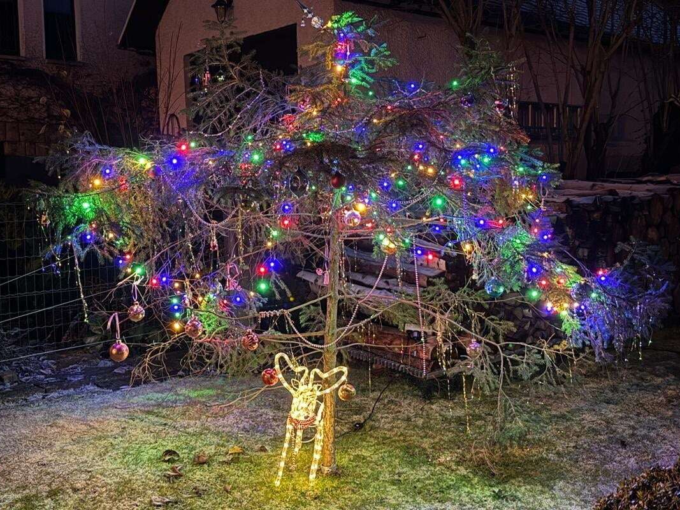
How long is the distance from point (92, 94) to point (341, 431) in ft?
33.1

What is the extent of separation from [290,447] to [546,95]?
33.2ft

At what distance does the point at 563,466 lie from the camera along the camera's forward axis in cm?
477

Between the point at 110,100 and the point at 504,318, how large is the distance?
30.3 ft

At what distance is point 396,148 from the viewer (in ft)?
12.8

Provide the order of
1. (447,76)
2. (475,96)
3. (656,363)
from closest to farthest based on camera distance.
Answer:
(475,96)
(656,363)
(447,76)

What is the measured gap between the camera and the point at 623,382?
6.70 meters

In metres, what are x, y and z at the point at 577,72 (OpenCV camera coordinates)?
(3.98, -3.06, 12.30)

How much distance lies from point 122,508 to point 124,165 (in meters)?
1.98

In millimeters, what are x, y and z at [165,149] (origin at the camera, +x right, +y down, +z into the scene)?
(-1038, -627, 4321)

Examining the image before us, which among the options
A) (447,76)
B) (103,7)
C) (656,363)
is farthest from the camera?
(103,7)

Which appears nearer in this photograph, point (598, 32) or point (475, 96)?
point (475, 96)

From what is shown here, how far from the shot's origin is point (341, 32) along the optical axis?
3.87m

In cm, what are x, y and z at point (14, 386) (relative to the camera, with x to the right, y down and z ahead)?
(-302, 121, 671)

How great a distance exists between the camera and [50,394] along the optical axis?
6.46 m

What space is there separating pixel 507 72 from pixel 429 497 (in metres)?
2.46

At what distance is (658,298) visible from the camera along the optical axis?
548cm

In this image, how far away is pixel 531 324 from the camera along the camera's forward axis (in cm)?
730

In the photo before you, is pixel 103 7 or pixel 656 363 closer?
pixel 656 363

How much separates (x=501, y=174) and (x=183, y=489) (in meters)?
2.63

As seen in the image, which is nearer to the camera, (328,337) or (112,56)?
(328,337)

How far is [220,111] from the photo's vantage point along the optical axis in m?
4.52

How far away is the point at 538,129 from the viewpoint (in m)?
12.8
